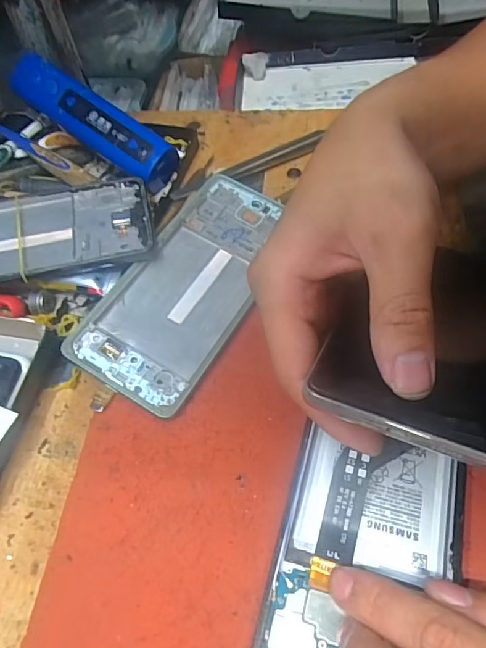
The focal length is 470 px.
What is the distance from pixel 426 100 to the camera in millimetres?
217

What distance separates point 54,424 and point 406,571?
19.1cm

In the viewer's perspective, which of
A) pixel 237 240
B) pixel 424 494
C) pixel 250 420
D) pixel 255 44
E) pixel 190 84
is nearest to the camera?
pixel 424 494

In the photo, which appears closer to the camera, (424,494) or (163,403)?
(424,494)

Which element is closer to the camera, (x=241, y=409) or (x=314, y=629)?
(x=314, y=629)

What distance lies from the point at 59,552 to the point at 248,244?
201mm

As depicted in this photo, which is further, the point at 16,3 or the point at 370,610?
the point at 16,3

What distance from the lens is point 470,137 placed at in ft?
0.786

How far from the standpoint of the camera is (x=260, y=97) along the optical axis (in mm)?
453

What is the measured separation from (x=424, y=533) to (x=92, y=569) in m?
0.149

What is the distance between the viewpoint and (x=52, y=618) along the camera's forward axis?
0.671 feet

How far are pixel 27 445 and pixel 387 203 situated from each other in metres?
0.219

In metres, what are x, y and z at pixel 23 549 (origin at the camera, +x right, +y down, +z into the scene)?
(-0.106, 0.109, 0.225)

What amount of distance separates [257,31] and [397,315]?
0.409 meters

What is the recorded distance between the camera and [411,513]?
0.206 m

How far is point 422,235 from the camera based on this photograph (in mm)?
171

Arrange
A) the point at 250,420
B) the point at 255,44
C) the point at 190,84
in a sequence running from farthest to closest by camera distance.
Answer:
the point at 190,84
the point at 255,44
the point at 250,420

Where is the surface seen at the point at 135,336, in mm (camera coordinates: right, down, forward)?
(-62, 7, 268)

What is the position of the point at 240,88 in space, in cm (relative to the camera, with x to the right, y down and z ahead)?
(-0.2, -24.2, 48.0)

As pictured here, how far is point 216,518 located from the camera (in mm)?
221

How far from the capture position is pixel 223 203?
1.041 ft

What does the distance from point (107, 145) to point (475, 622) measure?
33.4 cm

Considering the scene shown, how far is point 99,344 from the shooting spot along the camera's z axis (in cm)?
26.4
